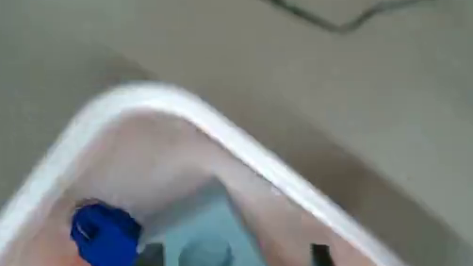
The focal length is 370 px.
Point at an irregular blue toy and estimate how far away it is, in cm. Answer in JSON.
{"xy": [105, 239], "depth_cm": 34.3}
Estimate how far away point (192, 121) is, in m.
0.26
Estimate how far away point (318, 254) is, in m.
0.14
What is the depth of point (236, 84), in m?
0.39
